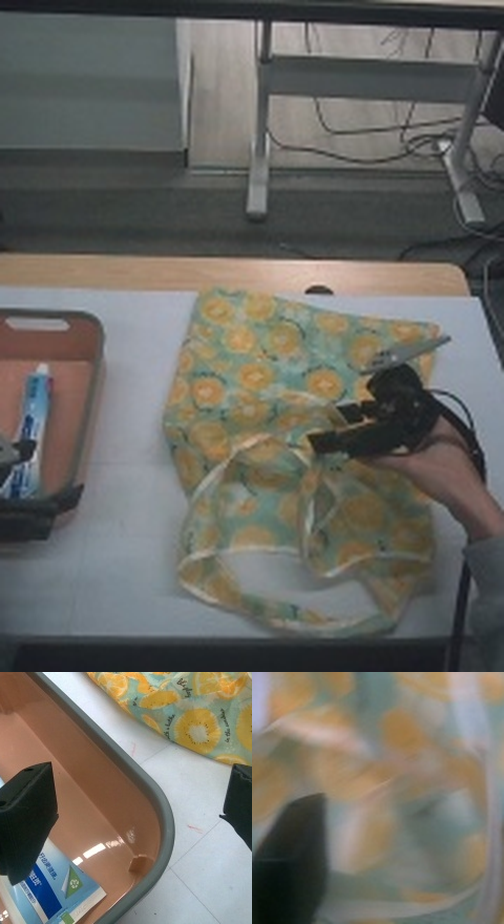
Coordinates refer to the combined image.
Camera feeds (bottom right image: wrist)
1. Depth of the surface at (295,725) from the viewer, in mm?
221 mm.
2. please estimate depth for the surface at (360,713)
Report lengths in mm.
222 mm.
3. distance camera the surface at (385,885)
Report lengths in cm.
17.4 cm.
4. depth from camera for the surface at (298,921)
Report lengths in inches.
2.9 in.
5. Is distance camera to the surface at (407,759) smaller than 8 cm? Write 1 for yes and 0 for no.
0
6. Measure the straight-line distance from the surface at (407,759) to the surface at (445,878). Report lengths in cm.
6.7 cm.
